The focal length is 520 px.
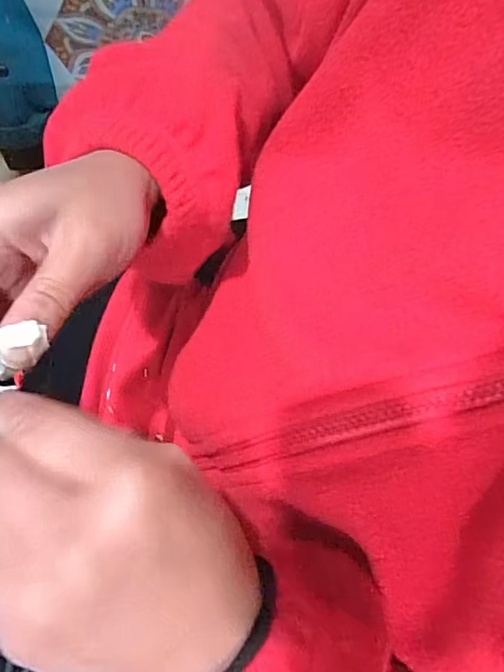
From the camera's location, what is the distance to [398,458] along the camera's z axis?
0.702 ft

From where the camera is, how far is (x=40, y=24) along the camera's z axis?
0.71 m

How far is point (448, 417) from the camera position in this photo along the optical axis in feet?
0.72

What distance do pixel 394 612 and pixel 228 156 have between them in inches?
8.19

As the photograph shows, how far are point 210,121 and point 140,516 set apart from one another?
19.5cm

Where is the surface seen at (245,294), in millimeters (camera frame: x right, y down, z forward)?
(-9, -23, 295)

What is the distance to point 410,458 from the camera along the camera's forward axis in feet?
0.70

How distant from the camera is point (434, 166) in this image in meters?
0.23

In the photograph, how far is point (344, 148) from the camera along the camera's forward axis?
0.26m

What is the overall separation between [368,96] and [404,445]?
155mm

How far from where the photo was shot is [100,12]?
69.1 centimetres

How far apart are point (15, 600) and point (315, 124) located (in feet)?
0.79

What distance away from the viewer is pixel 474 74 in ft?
0.72

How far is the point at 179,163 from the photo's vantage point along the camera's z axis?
0.814 feet

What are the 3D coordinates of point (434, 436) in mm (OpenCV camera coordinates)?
(66, 39, 216)

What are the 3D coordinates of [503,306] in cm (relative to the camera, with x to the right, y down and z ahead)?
(8.8, -1.1, 21.2)

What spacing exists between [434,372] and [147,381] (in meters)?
0.26
